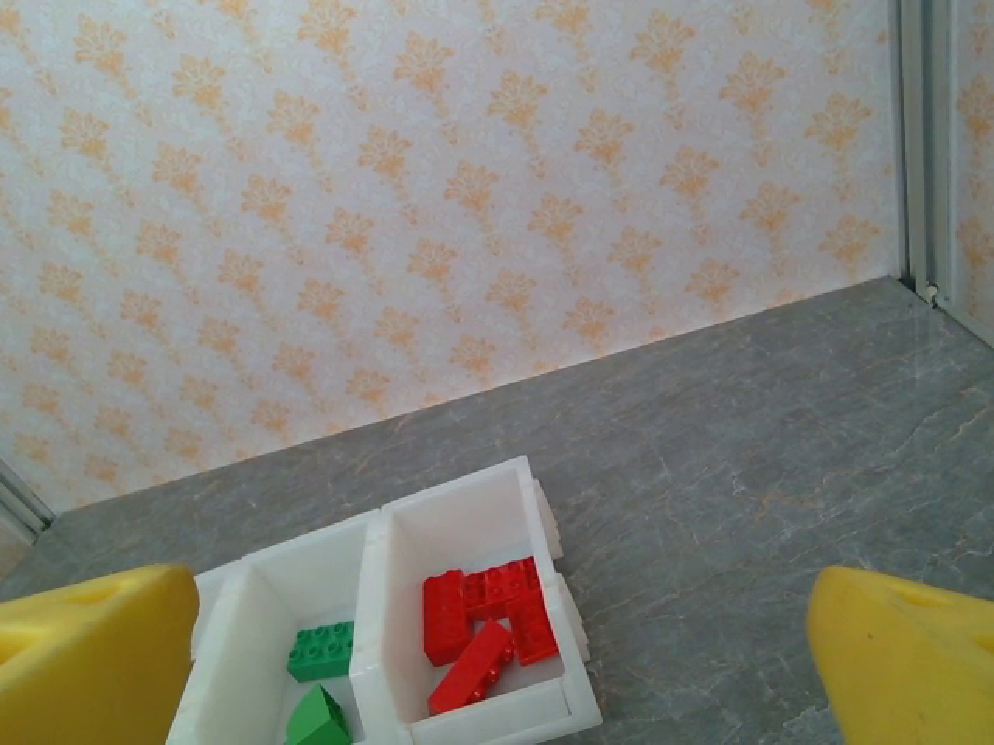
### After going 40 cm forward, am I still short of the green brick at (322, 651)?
no

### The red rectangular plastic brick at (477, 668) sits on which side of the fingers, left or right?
left

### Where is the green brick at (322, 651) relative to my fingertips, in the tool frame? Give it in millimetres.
left by 134 mm, down by 311 mm, forward by 241 mm

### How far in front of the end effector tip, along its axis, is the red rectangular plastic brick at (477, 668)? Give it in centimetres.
18.8 cm

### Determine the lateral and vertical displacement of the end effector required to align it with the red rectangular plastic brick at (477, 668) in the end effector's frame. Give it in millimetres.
left by 17 mm, down by 260 mm

